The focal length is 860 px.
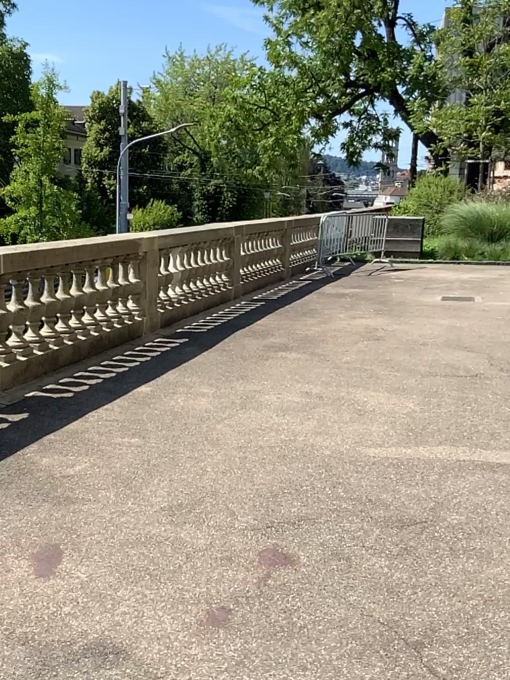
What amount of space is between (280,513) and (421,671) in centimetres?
142

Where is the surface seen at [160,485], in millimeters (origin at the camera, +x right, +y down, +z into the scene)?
(-503, 772, 4510)

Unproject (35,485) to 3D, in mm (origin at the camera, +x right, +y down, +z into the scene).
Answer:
(-1162, 774, 4477)

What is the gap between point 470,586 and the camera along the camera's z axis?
3361 mm

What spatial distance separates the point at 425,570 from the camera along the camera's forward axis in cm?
350

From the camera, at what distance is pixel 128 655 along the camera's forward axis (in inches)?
111

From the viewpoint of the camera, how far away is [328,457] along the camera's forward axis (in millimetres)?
4949

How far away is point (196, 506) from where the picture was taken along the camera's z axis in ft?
13.8

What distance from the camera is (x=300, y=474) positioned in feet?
15.4

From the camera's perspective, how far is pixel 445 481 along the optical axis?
451 cm

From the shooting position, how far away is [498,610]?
317 centimetres

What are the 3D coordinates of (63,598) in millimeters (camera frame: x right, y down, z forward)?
(-718, 971, 3184)

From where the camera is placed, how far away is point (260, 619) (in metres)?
3.07
